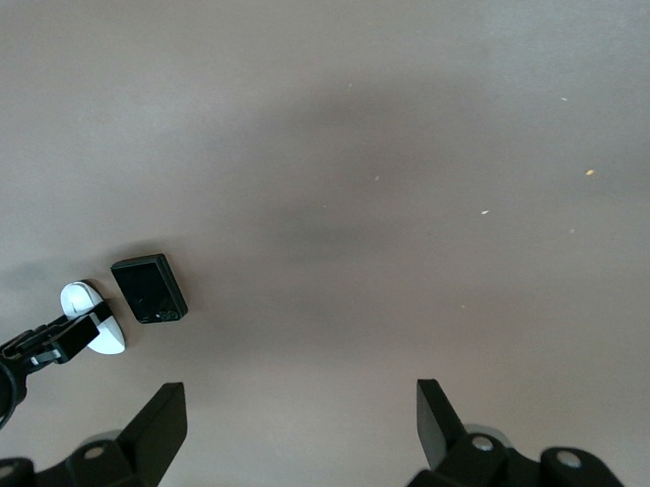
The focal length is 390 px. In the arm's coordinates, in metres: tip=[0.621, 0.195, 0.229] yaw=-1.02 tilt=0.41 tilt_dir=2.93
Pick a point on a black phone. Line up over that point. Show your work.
Black phone: at (145, 279)
Spot straight below the gripper: (384, 213)
Offset right in the image ≈ -0.272 m
Offset up in the image ≈ -0.097 m
Image right, in the arm's axes = (cos(yaw), sin(yaw)) = (cos(-1.02), sin(-1.02)) = (0.523, -0.852)
Image up, in the arm's axes = (-sin(yaw), cos(yaw)) = (0.852, 0.523)
Move = offset right × image right + offset up × image up = -0.272 × (0.523, -0.852) + (-0.097) × (0.852, 0.523) = (-0.225, 0.181) m
Target = tip + move = (0.621, 0.195) + (-0.225, 0.181) = (0.396, 0.376) m
Length of the move = √((-0.225)² + 0.181²) = 0.289 m
Lined up before the move (within 0.02 m)? 0.289 ≥ 0.02, so no
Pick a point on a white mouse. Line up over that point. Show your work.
White mouse: at (79, 298)
Spot straight below the gripper: (384, 213)
Offset right in the image ≈ -0.375 m
Offset up in the image ≈ -0.135 m
Image right, in the arm's axes = (cos(yaw), sin(yaw)) = (cos(-1.02), sin(-1.02)) = (0.523, -0.852)
Image up, in the arm's axes = (-sin(yaw), cos(yaw)) = (0.852, 0.523)
Move = offset right × image right + offset up × image up = -0.375 × (0.523, -0.852) + (-0.135) × (0.852, 0.523) = (-0.311, 0.249) m
Target = tip + move = (0.621, 0.195) + (-0.311, 0.249) = (0.310, 0.444) m
Length of the move = √((-0.311)² + 0.249²) = 0.398 m
Lined up before the move (within 0.02 m)? 0.398 ≥ 0.02, so no
